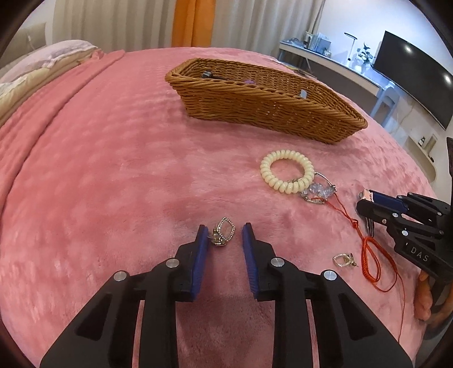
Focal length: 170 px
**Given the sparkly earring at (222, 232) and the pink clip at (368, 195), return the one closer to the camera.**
the sparkly earring

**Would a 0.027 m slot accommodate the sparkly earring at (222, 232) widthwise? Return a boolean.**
true

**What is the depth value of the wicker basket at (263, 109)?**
approx. 0.19 m

